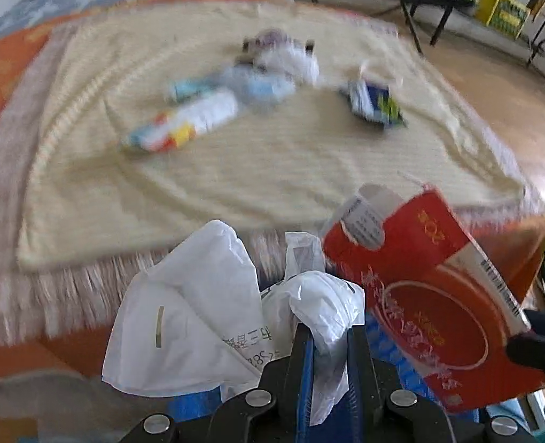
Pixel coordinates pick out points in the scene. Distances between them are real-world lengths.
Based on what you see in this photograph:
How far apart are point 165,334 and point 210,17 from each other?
1.570 feet

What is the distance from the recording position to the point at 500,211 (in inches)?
11.61

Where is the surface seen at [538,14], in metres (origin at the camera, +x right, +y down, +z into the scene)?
(1.704, -1.525, 1.364)

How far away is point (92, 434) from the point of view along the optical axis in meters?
0.354

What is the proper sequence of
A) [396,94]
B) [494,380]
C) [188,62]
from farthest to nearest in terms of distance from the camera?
1. [396,94]
2. [188,62]
3. [494,380]

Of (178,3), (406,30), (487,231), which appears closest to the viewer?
(487,231)

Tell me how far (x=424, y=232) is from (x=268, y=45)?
1.024 ft

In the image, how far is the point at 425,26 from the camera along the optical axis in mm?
1669

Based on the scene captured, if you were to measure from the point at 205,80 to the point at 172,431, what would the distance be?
1.034ft

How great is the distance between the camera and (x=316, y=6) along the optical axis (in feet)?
2.043

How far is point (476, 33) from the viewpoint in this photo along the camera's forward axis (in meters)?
1.831

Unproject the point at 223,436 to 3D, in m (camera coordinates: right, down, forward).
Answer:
(-0.013, 0.046, 0.060)

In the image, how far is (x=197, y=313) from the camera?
0.498 feet

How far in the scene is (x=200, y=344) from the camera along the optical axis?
0.146 metres

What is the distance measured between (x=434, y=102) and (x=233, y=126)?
0.953ft

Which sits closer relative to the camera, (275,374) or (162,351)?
(275,374)

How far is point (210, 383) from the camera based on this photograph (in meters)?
0.139

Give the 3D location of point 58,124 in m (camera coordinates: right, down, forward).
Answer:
(-0.207, -0.095, 0.256)

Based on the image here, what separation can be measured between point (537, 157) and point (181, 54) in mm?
1356

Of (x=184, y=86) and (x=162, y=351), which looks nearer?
(x=162, y=351)

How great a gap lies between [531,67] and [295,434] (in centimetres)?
327.7

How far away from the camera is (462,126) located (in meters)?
0.376

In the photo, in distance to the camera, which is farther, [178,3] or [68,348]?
[178,3]
